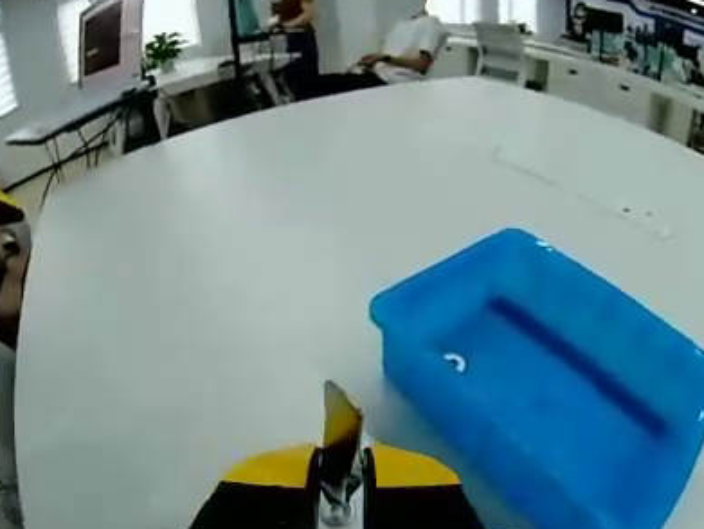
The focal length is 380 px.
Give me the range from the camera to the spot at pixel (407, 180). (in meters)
roughly 0.413 m

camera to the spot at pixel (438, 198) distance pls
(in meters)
roughly 0.377 m

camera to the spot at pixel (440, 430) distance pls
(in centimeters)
roughly 17.5 cm

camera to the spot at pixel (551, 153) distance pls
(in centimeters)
roughly 48.4 cm

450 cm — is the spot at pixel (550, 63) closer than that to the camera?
yes

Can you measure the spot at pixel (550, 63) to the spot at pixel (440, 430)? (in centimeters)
roughly 256.5 cm

